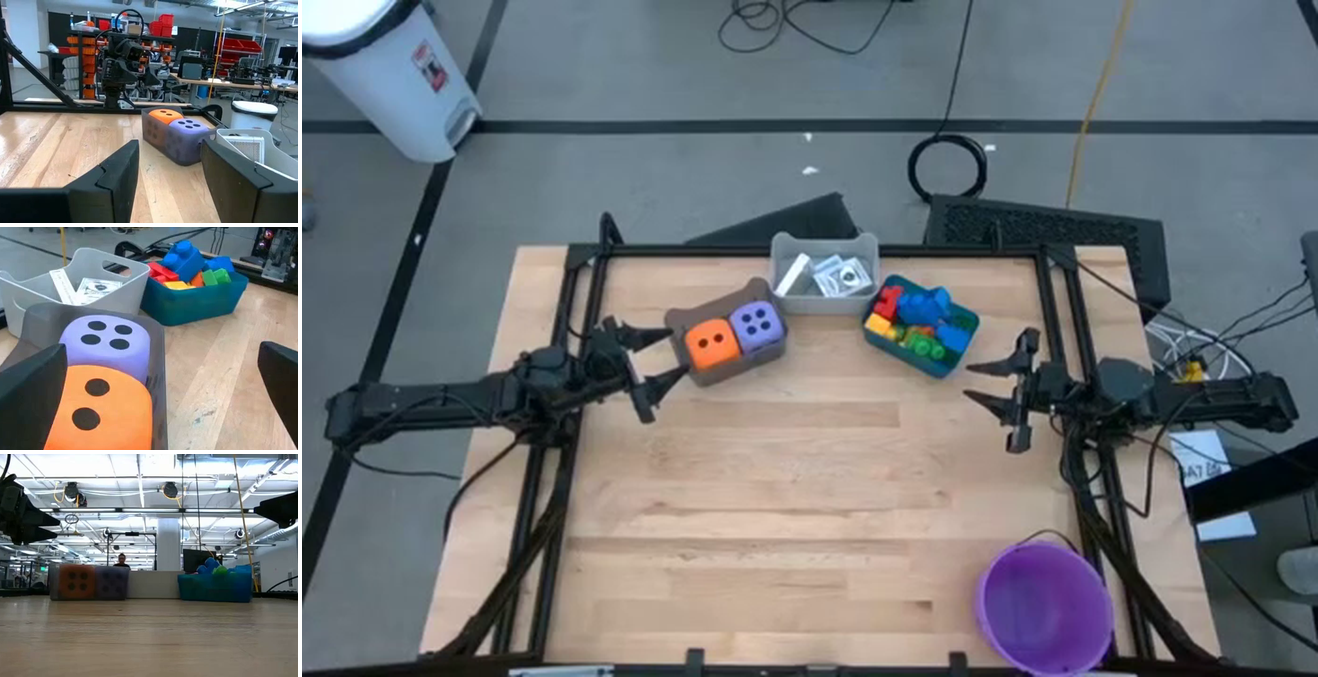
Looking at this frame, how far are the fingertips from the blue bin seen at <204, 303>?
Approx. 37.3 cm.

